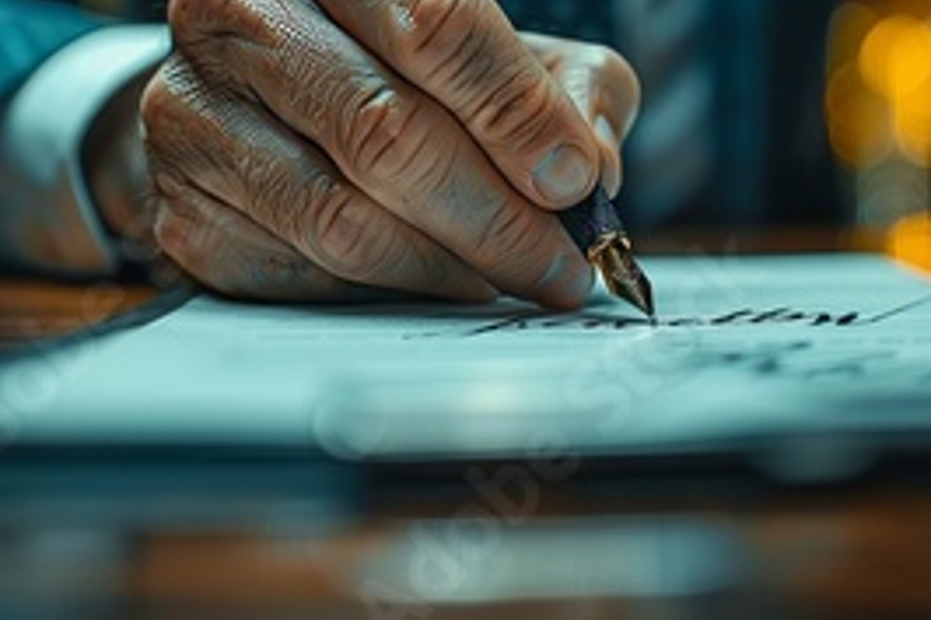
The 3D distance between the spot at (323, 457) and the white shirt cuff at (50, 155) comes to 31.6cm.
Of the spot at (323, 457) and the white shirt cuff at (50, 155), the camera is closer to the spot at (323, 457).
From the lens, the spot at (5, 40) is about 68.7cm away.
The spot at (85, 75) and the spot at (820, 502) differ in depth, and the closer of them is the spot at (820, 502).
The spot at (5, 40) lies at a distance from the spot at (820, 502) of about 37.6cm.
